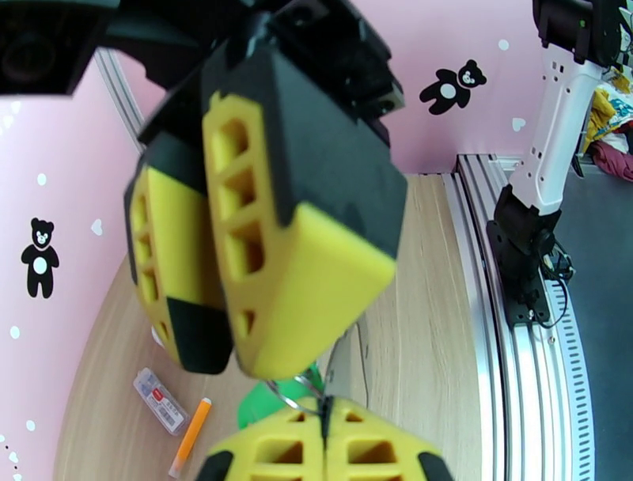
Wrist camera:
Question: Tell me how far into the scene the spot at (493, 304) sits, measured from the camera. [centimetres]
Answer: 42.4

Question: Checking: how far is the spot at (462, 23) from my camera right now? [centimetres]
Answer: 44.8

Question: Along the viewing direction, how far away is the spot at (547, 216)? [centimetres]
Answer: 32.9

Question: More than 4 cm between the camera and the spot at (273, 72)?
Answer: yes

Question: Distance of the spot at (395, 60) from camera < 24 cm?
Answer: no

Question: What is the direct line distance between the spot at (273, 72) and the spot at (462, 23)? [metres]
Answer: 0.598

